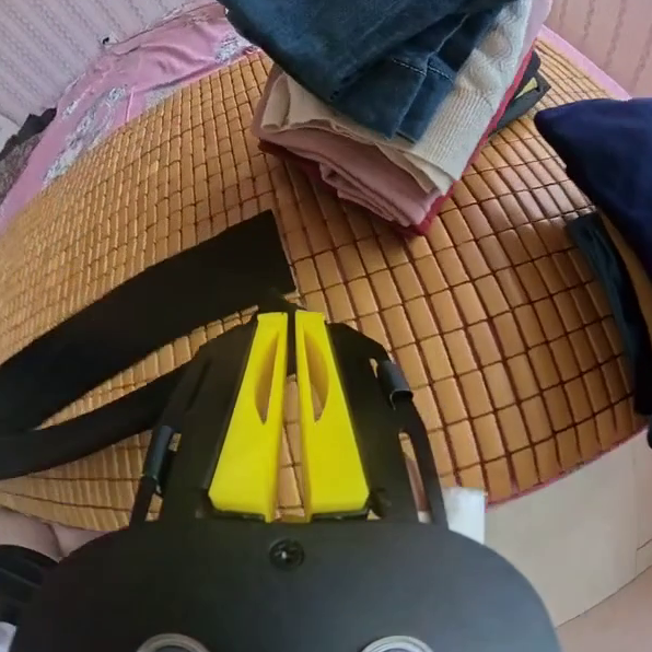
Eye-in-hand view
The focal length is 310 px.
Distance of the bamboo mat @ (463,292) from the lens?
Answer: The depth is 247 mm.
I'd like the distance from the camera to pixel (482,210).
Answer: 260 mm, roughly.
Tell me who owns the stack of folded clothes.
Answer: Can't tell from the photo.
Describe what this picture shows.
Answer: A black gripper with yellow fingers is held over a tan tiled mat with a stack of folded clothes on it, with dark fabric to the right and pink fabric in the background.
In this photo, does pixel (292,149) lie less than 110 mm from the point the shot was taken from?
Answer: no
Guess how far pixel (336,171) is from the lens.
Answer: Around 218 mm.
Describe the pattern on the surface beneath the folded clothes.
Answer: It has a grid of small tan rectangular tiles separated by dark reddish lines.
